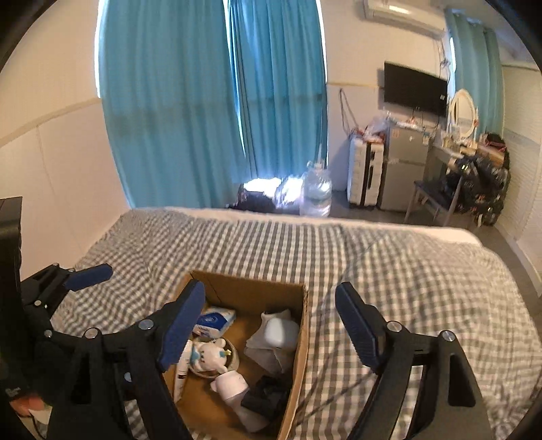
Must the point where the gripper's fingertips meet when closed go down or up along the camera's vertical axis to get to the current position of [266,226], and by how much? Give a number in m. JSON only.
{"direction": "up", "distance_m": 0.035}

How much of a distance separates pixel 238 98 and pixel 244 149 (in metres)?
0.595

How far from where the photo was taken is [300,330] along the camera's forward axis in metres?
0.219

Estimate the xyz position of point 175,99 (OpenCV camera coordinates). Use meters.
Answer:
(-0.621, -0.832, 1.080)

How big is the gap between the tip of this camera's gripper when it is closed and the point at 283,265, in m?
0.293

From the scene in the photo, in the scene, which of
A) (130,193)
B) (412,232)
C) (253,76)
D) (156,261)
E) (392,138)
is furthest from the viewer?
(253,76)

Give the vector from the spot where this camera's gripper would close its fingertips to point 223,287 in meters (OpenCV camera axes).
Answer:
(-0.075, 0.061, 0.185)

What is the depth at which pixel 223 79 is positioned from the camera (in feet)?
5.259

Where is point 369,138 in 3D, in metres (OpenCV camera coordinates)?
(0.836, -0.735, 1.505)

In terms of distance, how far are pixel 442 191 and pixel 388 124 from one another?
73.7 centimetres

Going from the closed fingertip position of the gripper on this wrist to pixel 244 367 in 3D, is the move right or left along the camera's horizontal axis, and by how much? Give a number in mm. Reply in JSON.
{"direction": "left", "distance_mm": 42}

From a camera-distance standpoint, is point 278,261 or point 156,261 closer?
point 278,261

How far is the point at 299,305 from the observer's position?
0.943ft

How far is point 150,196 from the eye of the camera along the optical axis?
105.6 cm

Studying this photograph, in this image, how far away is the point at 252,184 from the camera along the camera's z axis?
2294 millimetres

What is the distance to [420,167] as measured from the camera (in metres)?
1.460

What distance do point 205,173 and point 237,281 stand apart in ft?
4.784

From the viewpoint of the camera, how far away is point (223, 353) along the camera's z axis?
0.250 m

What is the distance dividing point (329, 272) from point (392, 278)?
125 millimetres

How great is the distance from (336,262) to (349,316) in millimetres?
323

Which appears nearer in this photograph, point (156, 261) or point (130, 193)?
point (156, 261)

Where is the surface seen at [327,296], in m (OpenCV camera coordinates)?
(0.102, 0.126, 0.351)

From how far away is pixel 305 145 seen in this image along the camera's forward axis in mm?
2113

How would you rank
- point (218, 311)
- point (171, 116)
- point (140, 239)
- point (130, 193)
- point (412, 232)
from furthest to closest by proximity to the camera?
point (171, 116) > point (130, 193) > point (140, 239) > point (412, 232) > point (218, 311)

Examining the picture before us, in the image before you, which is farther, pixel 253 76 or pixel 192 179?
pixel 253 76

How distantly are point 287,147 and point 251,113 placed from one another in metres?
0.543

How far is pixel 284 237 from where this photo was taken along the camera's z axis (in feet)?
1.615
